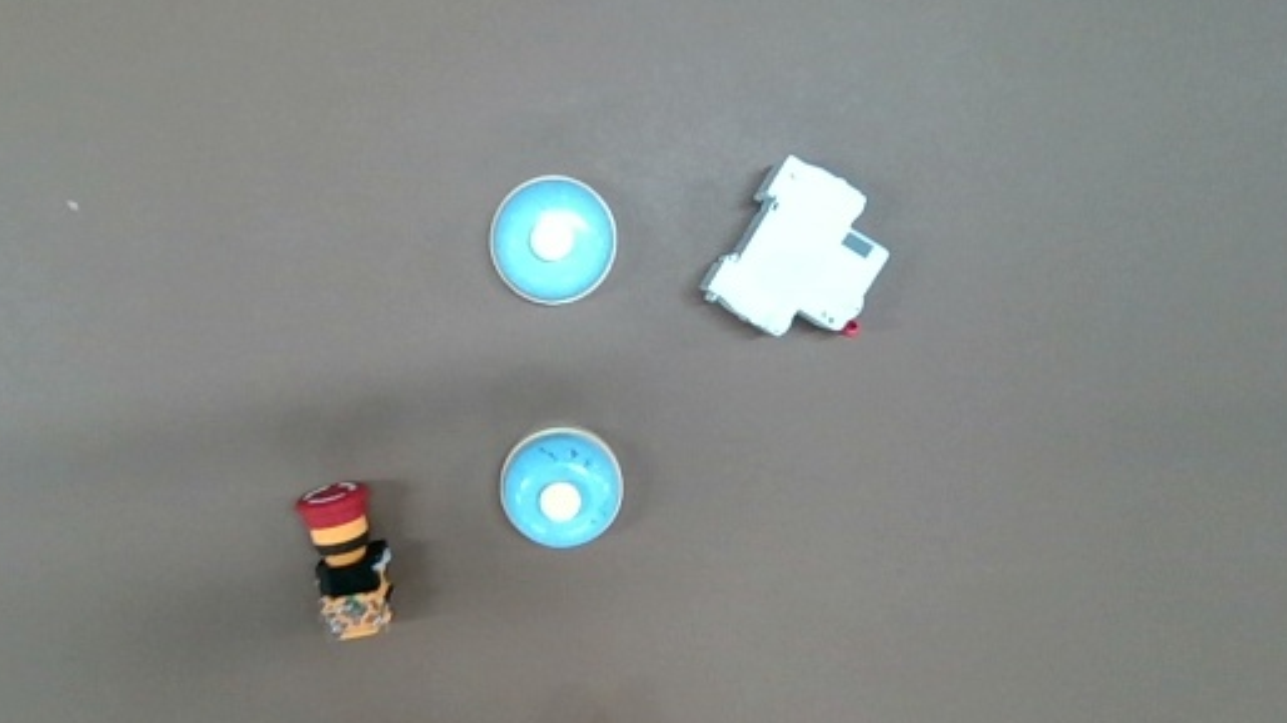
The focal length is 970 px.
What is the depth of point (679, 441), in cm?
51.2
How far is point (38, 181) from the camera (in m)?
0.503
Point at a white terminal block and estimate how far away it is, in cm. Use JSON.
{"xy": [802, 261], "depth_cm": 46.1}
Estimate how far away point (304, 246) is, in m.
0.503
